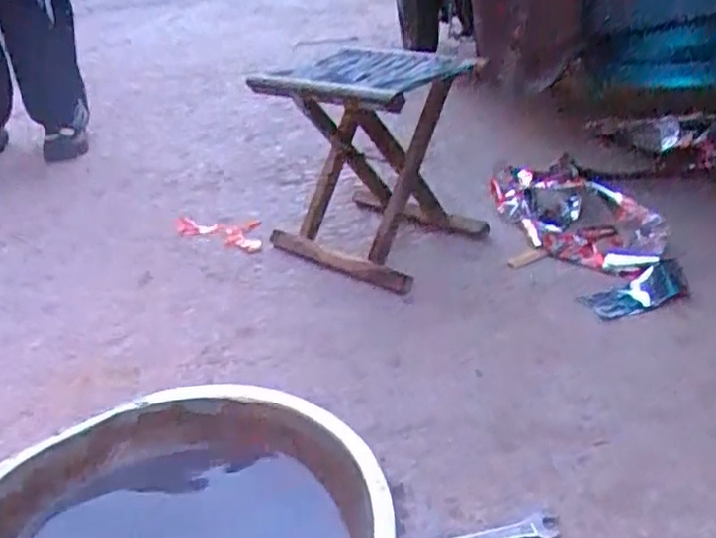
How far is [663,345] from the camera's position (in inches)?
33.85

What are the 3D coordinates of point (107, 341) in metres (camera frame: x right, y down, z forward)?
(-0.384, 0.111, 1.039)

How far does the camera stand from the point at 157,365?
2.985ft

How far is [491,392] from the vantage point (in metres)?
0.812

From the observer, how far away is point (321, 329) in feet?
3.139

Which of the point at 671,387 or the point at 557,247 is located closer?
the point at 671,387

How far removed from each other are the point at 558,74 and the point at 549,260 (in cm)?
40.5

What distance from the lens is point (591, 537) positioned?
0.629 m

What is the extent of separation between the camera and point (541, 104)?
4.283 ft

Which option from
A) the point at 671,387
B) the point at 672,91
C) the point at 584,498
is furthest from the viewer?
the point at 672,91

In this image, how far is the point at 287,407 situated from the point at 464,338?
12.74 inches

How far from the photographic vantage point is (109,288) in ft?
3.683

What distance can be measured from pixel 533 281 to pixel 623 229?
213 millimetres

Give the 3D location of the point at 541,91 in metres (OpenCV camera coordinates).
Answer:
(0.349, -0.337, 1.291)

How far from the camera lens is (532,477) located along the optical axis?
27.16 inches

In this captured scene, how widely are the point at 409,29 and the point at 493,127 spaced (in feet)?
2.557

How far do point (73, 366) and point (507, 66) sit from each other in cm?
88.5

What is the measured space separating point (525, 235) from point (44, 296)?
2.633ft

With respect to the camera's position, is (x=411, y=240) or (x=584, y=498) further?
(x=411, y=240)

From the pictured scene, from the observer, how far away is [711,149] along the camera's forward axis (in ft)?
4.056

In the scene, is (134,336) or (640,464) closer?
(640,464)

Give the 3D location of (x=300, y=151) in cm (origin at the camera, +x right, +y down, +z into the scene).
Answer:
(-13.9, -28.1, 162.9)

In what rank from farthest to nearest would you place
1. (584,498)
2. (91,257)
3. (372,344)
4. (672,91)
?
1. (672,91)
2. (91,257)
3. (372,344)
4. (584,498)
